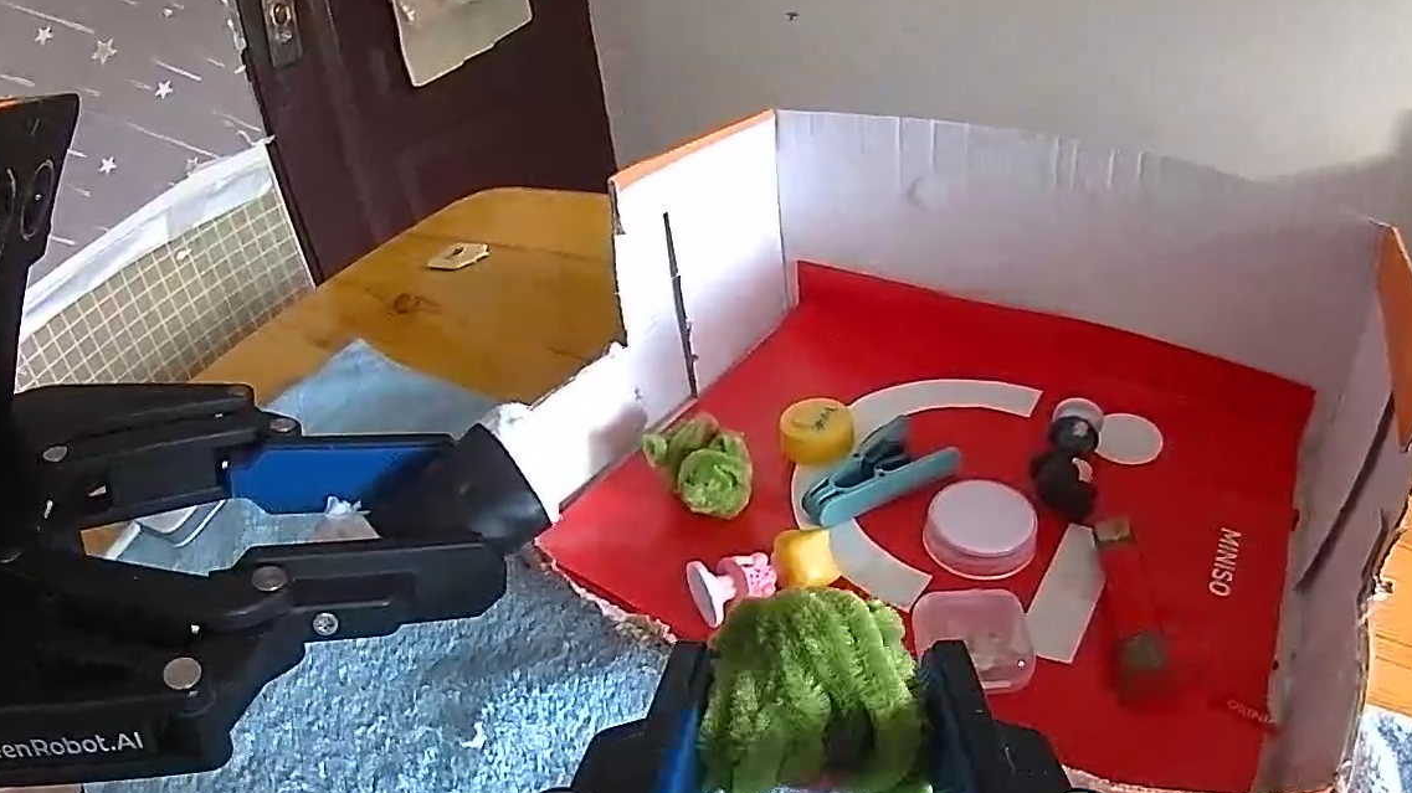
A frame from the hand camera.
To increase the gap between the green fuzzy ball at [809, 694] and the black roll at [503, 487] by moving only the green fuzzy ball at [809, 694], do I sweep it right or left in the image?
Right.
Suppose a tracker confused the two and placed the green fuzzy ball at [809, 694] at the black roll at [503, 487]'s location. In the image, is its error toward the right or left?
Left.
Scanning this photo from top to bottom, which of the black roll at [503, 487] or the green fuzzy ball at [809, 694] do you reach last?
The green fuzzy ball.
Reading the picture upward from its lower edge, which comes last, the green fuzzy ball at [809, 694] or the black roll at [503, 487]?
The black roll.
